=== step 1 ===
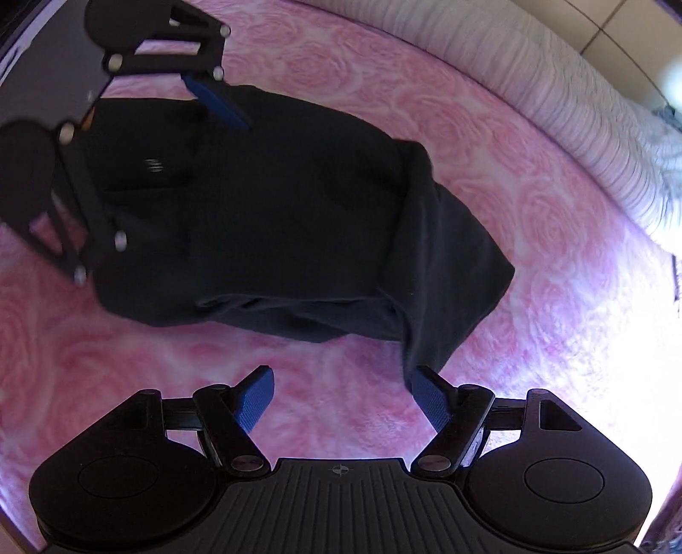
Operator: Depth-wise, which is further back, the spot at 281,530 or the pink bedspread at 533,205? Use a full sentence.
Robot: As for the spot at 281,530 and the pink bedspread at 533,205, the farther away is the pink bedspread at 533,205.
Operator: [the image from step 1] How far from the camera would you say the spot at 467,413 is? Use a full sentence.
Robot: The distance from the camera to the spot at 467,413 is 0.078 m.
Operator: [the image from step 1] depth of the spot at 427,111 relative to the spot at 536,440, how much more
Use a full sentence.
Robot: The range offset of the spot at 427,111 beyond the spot at 536,440 is 0.306 m.
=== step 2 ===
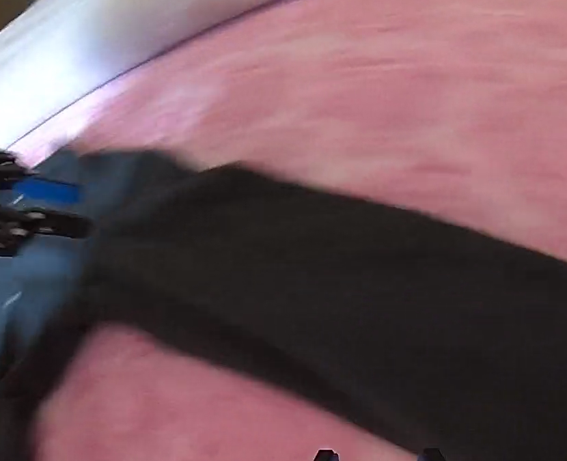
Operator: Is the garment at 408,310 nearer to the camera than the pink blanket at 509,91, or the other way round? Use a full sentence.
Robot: The nearer to the camera, of the pink blanket at 509,91 and the garment at 408,310, is the garment.
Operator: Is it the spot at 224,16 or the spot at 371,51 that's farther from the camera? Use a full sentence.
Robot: Between the spot at 224,16 and the spot at 371,51, the object deeper in the scene is the spot at 224,16.
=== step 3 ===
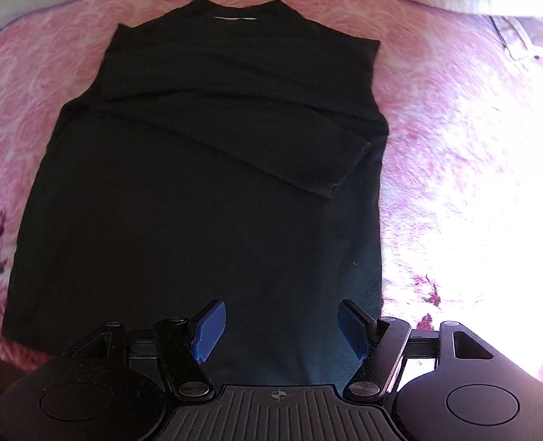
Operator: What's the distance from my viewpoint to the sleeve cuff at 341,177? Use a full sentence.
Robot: Along the camera's viewing axis, the sleeve cuff at 341,177 is 0.344 m out.
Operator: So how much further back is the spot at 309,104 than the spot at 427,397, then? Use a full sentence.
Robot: Relative to the spot at 427,397, the spot at 309,104 is further back by 0.322 m.
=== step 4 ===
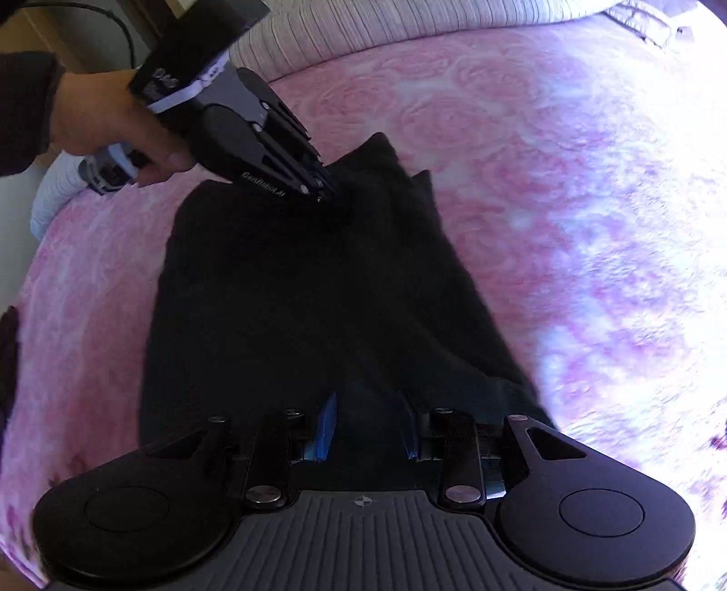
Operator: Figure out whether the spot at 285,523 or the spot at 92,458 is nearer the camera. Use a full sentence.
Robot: Between the spot at 285,523 and the spot at 92,458, the nearer to the camera turns out to be the spot at 285,523.
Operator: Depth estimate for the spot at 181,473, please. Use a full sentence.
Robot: The estimated depth of the spot at 181,473 from the camera is 0.059 m.
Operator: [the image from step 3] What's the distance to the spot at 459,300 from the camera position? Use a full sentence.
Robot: From where the picture was taken, the spot at 459,300 is about 0.309 m away.
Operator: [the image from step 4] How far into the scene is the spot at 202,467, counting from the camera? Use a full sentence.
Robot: Looking through the camera, the spot at 202,467 is about 0.063 m away.
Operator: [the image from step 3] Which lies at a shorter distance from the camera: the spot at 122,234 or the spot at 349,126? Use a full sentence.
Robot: For the spot at 122,234 versus the spot at 349,126, closer to the camera is the spot at 122,234.
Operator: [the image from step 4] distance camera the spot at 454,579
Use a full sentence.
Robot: The camera is separated from the spot at 454,579 by 0.037 m.
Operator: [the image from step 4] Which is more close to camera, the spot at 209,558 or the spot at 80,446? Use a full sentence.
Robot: Depth-wise, of the spot at 209,558 and the spot at 80,446, the nearer is the spot at 209,558.
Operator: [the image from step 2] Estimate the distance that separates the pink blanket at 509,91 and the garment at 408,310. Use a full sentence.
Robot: distance from the pink blanket at 509,91 to the garment at 408,310 is roughly 0.167 m
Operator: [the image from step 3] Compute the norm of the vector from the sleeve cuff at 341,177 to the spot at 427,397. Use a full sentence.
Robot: The sleeve cuff at 341,177 and the spot at 427,397 are 0.314 m apart.
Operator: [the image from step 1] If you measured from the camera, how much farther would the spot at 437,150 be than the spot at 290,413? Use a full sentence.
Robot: Compared with the spot at 290,413, the spot at 437,150 is farther from the lens by 0.113 m.
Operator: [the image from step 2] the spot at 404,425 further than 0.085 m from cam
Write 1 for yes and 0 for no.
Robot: 1
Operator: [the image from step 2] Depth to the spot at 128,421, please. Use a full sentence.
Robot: The distance from the camera to the spot at 128,421 comes out to 0.277 m.
